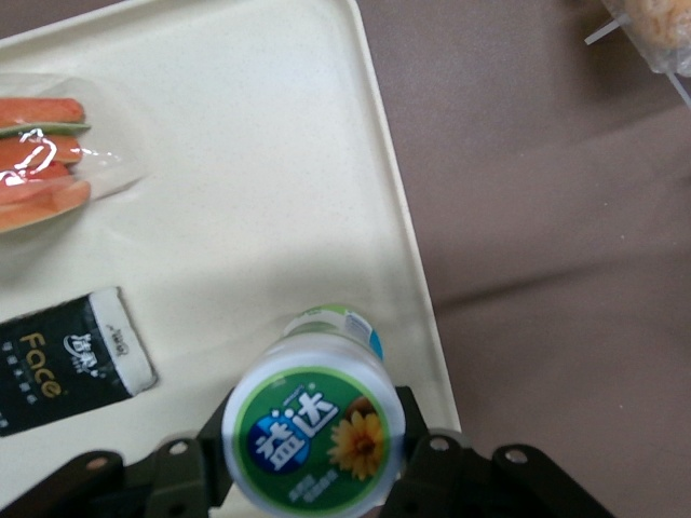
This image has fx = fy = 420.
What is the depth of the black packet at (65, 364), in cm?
20.4
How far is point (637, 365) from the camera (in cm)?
21.0
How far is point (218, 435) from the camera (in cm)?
11.6
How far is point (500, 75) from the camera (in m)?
0.192
